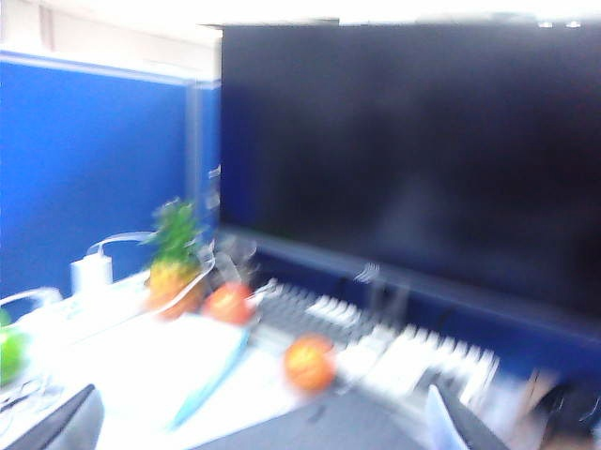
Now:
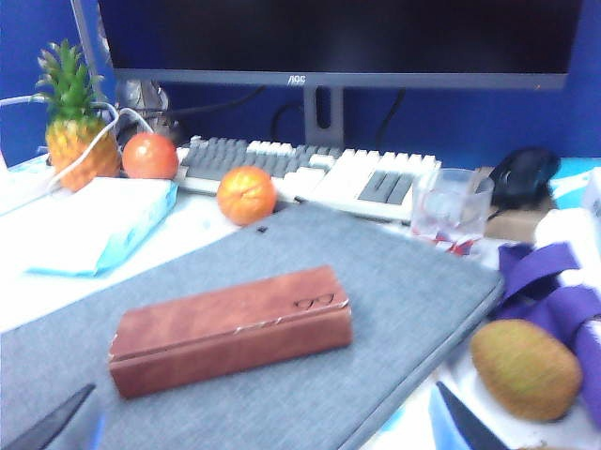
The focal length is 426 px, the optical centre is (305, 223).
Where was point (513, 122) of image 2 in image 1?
[571, 341]
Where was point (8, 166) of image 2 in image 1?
[114, 280]
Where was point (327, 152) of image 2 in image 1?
[390, 323]
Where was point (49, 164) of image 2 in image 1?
[146, 285]
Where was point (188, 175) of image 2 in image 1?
[261, 321]
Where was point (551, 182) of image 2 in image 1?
out of view
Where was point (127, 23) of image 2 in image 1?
[239, 193]
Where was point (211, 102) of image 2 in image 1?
hidden
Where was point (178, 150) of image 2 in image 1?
[256, 294]
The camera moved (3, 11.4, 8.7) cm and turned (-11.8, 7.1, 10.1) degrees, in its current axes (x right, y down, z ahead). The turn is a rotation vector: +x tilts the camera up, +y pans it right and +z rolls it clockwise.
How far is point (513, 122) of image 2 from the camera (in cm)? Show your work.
In image 1: (571, 341)
Lens distortion: small
With the camera's turn undone = (571, 341) rotated by (11.8, -7.1, -10.1) degrees = (505, 207)
Parallax in y = 207 - 122 = 85 px
Pixels from centre = 207 - 223 = -16 px
Depth = (focal length × move down - pixels from centre × move ahead) / parallax = (426 × 11.4 - (-16) × 8.7) / 85 = (4856.4 - (-139.2)) / 85 = 4995.6 / 85 = 58.8 cm
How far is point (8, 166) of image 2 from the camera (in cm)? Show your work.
In image 1: (114, 280)
Lens distortion: small
With the camera's turn undone = (114, 280) rotated by (11.8, -7.1, -10.1) degrees = (56, 232)
Parallax in y = 232 - 166 = 66 px
Pixels from centre = 232 - 223 = 9 px
Depth = (focal length × move down - pixels from centre × move ahead) / parallax = (426 × 11.4 - 9 × 8.7) / 66 = (4856.4 - 78.3) / 66 = 4778.1 / 66 = 72.4 cm
